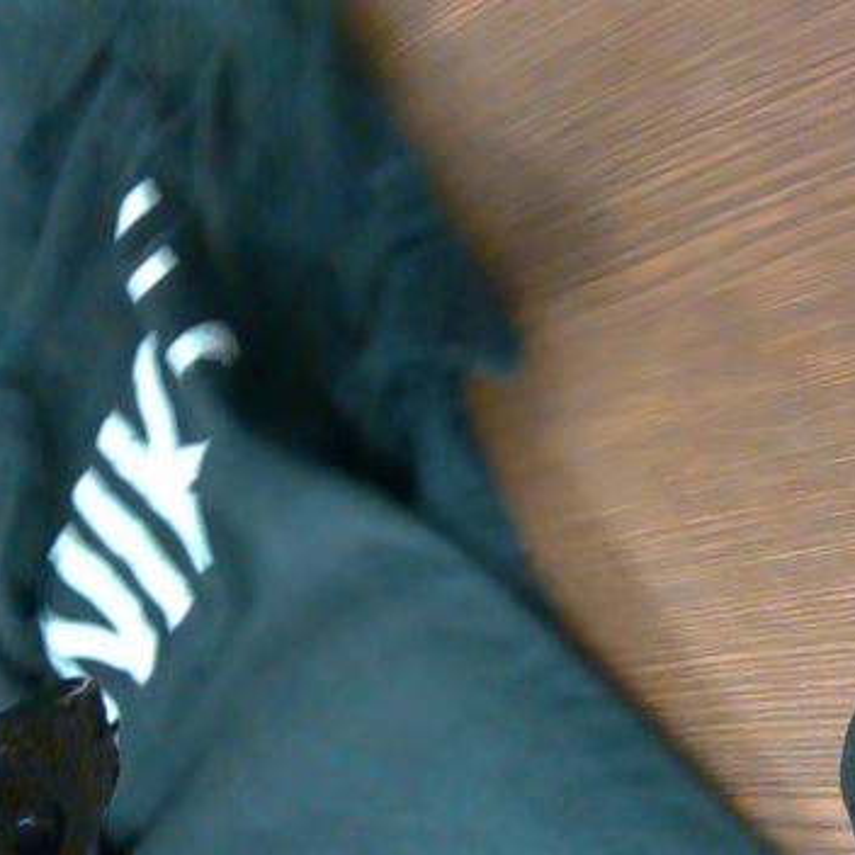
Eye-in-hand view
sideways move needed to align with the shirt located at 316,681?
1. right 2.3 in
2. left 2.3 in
2
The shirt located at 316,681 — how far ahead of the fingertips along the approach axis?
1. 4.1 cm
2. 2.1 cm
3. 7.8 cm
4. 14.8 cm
4
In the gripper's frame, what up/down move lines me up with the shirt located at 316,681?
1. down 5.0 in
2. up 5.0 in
1
